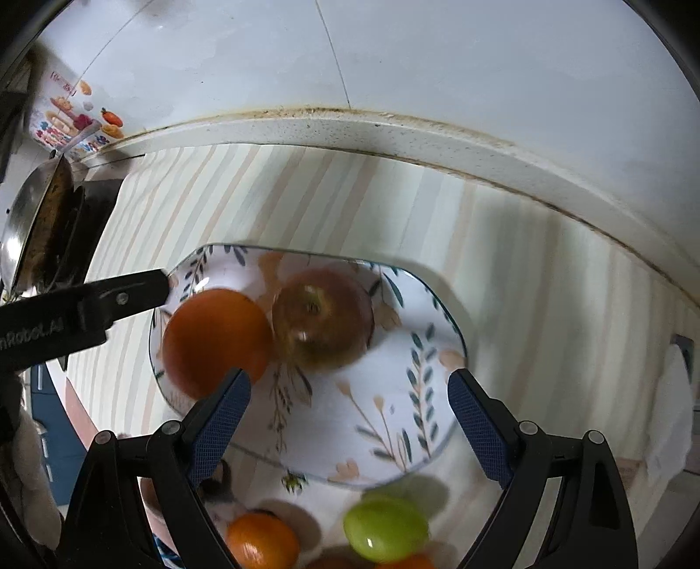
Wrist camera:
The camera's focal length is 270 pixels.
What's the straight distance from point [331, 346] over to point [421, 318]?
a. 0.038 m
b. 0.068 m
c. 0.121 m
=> b. 0.068 m
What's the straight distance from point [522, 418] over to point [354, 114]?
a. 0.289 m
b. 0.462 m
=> a. 0.289 m
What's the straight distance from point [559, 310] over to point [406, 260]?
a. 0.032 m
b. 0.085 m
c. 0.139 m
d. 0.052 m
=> c. 0.139 m
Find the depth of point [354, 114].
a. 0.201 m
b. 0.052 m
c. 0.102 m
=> a. 0.201 m
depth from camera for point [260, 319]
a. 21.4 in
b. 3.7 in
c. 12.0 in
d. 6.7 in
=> d. 6.7 in
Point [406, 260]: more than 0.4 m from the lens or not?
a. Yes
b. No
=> b. No
